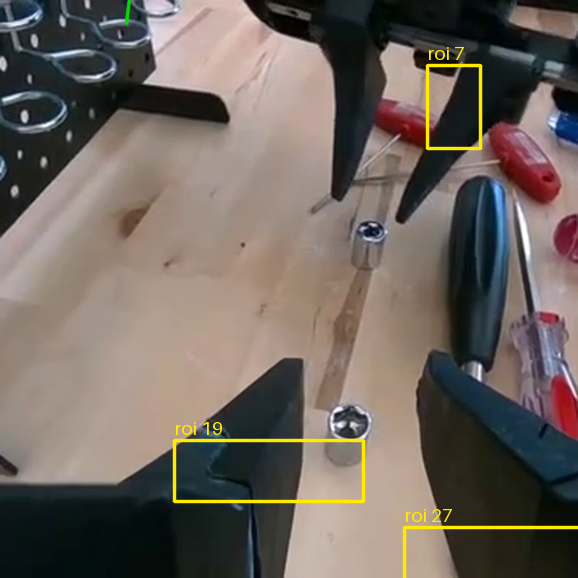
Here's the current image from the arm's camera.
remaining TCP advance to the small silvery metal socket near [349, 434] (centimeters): 6
